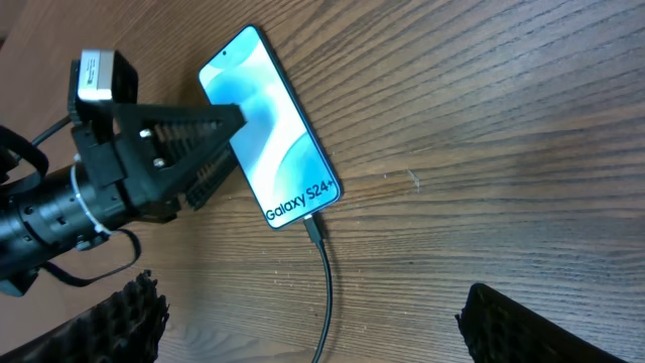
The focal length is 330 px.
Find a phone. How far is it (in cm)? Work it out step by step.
Position in the image: (292, 179)
Endpoints: (225, 45), (309, 214)
Size in pixels = √((309 - 225)² + (214 - 45)²) = 189 px
True size ≈ 16.2 cm
Depth = focal length × true size / size in pixels = 330 × 16.2 / 189 = 28.3 cm
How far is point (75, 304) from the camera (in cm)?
70.2
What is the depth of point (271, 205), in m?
0.291
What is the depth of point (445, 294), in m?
0.226
